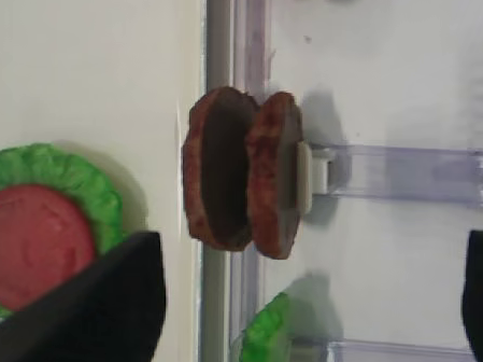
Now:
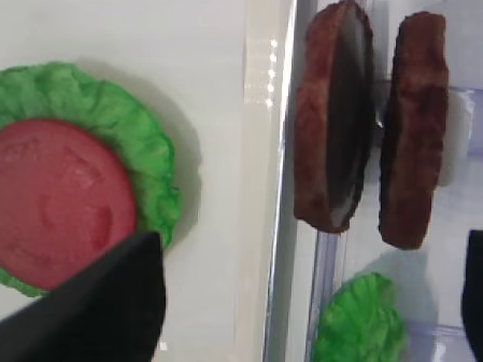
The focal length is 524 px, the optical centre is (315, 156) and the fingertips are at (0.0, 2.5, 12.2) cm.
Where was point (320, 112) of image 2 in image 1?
[195, 158]
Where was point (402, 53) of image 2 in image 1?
[255, 118]
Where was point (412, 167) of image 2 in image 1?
[256, 191]
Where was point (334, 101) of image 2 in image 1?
[207, 152]
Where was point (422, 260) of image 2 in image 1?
[324, 283]
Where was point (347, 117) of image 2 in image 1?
[228, 166]
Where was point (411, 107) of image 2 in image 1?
[252, 151]
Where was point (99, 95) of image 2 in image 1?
[67, 165]
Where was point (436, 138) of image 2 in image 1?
[269, 171]
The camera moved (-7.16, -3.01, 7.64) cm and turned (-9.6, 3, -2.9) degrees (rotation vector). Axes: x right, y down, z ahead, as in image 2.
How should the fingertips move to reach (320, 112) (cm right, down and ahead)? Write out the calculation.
Same point in image 1: (195, 158)
Lens distortion: small
With the camera's turn undone = (195, 158) rotated by (9.6, -3, 2.9) degrees = (166, 62)
Parallax in x = 166 − 320 = -154 px
Pixels from centre = 166 − 315 = -149 px
Depth = (focal length × move right − pixels from centre × move ahead) / parallax = (524 × (-7.16) − (-149) × 7.64) / (-154) = (-3751.84 − (-1138.36)) / (-154) = -2613.48 / (-154) = 17.0 cm
Right of the camera = (x − centre x) × depth / focal length = (320 − 315) × 17.0 / 524 = 0.2 cm
Down from the camera = (y − centre y) × depth / focal length = (112 − 156) × 17.0 / 524 = -1.4 cm
Offset = (right, down, depth) − fingertips = (0.2, -1.4, 17.0) − (0.0, 2.5, 12.2) = (0.2, -3.9, 4.8) cm
Between the fingers? no
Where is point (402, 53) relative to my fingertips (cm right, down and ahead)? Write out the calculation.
Same point in image 1: (255, 118)
Lens distortion: small
With the camera's turn undone = (255, 118) rotated by (9.6, -3, 2.9) degrees = (229, 23)
Parallax in x = 229 − 402 = -173 px
Pixels from centre = 229 − 315 = -86 px
Depth = (focal length × move right − pixels from centre × move ahead) / parallax = (524 × (-7.16) − (-86) × 7.64) / (-173) = (-3751.84 − (-657.04)) / (-173) = -3094.8 / (-173) = 17.9 cm
Right of the camera = (x − centre x) × depth / focal length = (402 − 315) × 17.9 / 524 = 3.0 cm
Down from the camera = (y − centre y) × depth / focal length = (53 − 156) × 17.9 / 524 = -3.5 cm
Offset = (right, down, depth) − fingertips = (3.0, -3.5, 17.9) − (0.0, 2.5, 12.2) = (3.0, -6.0, 5.7) cm
Between the fingers? no
